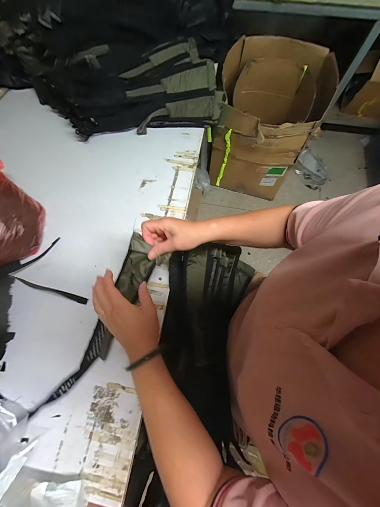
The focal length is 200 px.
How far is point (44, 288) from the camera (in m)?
0.49
